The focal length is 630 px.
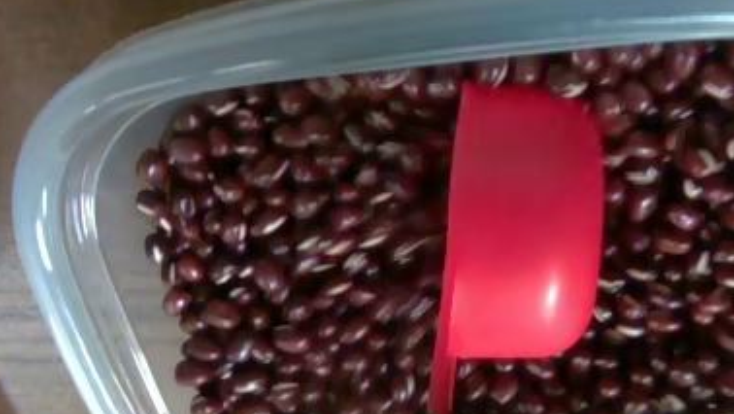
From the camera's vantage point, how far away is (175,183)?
0.136 metres

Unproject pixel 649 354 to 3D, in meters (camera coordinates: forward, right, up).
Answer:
(0.128, 0.061, -0.032)

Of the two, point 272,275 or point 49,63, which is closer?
point 272,275

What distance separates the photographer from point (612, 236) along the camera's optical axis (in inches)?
4.86

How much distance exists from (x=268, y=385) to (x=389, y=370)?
0.028 metres

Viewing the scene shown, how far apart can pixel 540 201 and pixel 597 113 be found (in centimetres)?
2.1

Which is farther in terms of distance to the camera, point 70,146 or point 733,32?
point 70,146

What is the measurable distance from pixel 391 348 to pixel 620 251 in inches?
2.08

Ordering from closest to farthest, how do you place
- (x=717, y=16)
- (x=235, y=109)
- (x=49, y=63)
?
(x=717, y=16) → (x=235, y=109) → (x=49, y=63)

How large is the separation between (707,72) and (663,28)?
33mm

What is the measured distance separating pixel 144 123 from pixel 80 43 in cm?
7.9

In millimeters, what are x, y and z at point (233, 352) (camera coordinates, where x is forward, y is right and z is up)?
(143, -29, -32)

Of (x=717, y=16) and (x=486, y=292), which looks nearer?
(x=717, y=16)

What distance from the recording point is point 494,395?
0.454 ft

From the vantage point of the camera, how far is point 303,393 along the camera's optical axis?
5.71 inches

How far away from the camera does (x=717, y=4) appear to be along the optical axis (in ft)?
0.252

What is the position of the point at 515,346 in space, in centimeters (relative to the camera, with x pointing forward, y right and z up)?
(11.5, 2.8, -2.6)

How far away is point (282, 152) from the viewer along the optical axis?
13.1 cm

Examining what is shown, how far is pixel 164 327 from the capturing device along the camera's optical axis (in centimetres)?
14.5

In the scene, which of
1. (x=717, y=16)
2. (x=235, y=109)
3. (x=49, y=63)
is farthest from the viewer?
(x=49, y=63)

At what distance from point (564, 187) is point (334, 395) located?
0.236ft

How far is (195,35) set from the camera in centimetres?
10.3

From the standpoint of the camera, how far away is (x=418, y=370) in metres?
0.136
